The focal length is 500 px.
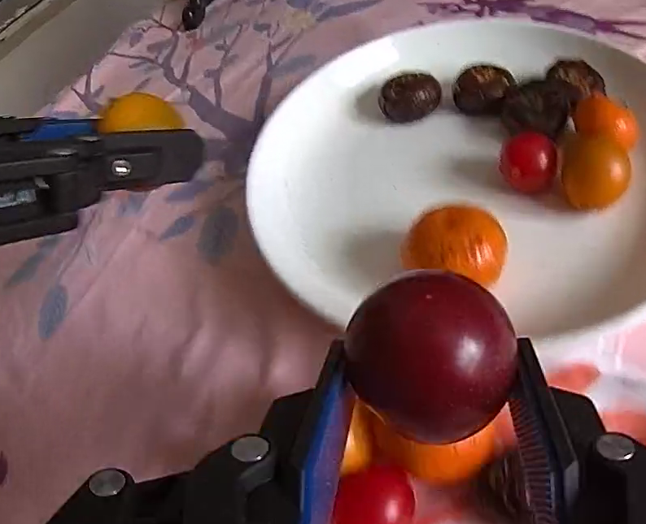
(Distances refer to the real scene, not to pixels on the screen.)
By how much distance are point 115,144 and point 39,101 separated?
4.264ft

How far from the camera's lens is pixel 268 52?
0.425 meters

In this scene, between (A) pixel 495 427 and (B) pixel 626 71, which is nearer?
(A) pixel 495 427

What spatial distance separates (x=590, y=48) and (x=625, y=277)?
17.3 centimetres

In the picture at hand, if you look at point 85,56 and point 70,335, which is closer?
point 70,335

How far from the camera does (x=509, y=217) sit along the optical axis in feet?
0.781

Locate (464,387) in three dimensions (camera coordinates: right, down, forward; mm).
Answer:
(28, 26, 96)

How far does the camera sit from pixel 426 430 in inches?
4.05

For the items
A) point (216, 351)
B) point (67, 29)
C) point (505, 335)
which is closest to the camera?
point (505, 335)

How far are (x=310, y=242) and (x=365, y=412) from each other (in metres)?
0.101

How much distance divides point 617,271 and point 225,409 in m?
0.192

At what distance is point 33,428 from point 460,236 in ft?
0.846

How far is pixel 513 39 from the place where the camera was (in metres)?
0.299

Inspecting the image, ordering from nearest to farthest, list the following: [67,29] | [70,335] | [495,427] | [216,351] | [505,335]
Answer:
[505,335]
[495,427]
[216,351]
[70,335]
[67,29]

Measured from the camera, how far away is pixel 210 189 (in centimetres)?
32.4

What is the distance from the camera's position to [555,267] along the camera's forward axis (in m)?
0.213

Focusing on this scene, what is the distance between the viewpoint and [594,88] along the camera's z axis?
0.253 meters

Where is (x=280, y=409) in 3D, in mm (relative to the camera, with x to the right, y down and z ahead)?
(-10, 31, 101)

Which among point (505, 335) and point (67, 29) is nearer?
point (505, 335)

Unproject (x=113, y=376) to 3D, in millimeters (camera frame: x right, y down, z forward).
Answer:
(-118, 63, 255)

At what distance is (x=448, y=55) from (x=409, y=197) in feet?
0.402

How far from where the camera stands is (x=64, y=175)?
116mm

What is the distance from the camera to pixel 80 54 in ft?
3.983
